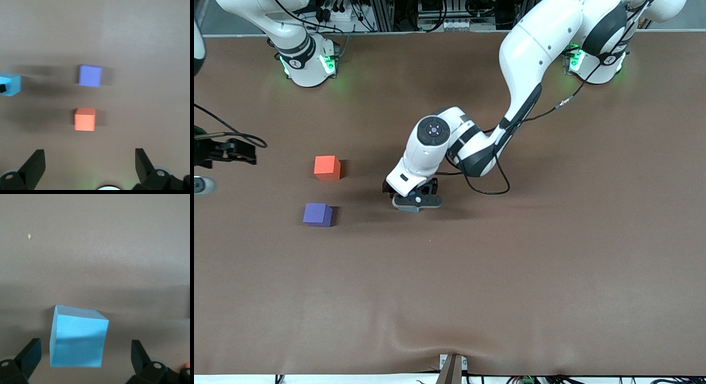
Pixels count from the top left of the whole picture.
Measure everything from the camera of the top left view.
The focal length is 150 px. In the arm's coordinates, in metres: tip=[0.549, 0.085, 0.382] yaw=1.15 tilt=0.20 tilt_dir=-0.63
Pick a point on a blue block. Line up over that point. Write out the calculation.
Blue block: pixel (6, 84)
Where the gripper would land: (100, 78)
Offset right in the image ≈ -0.296 m
Offset up in the image ≈ -0.003 m
Image right, in the arm's axes = (cos(yaw), sin(yaw)) = (cos(1.15), sin(1.15)) = (0.408, 0.913)
Image up, in the arm's axes = (-sin(yaw), cos(yaw)) = (-0.913, 0.408)
Move = offset right × image right + offset up × image up = -0.296 × (0.408, 0.913) + (-0.003) × (-0.913, 0.408) = (-0.118, -0.271) m
New position = tip + move = (0.549, 0.085) + (-0.118, -0.271) = (0.431, -0.186) m
Length of the move = √((-0.118)² + (-0.271)²) = 0.296 m
Lined up before moving (within 0.02 m)? 0.296 ≥ 0.02, so no
